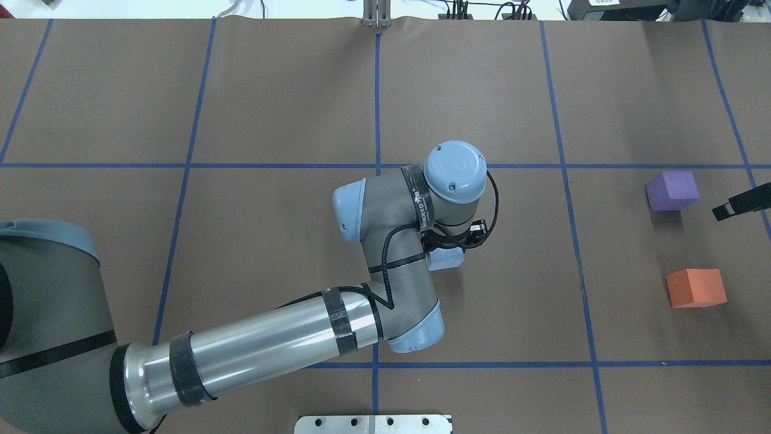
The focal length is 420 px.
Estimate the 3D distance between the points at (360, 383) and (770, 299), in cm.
79.8
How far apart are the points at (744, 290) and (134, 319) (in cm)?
116.5
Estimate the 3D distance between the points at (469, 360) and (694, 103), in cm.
79.1
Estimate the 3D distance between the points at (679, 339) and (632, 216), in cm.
24.6
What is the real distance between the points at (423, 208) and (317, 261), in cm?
36.7
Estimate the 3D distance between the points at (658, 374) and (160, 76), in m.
1.202
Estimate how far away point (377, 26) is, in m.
1.024
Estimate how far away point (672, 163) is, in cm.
90.7
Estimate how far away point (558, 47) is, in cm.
102.0
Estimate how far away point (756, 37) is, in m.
1.030
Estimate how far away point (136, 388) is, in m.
0.427
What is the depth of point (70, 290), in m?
0.430
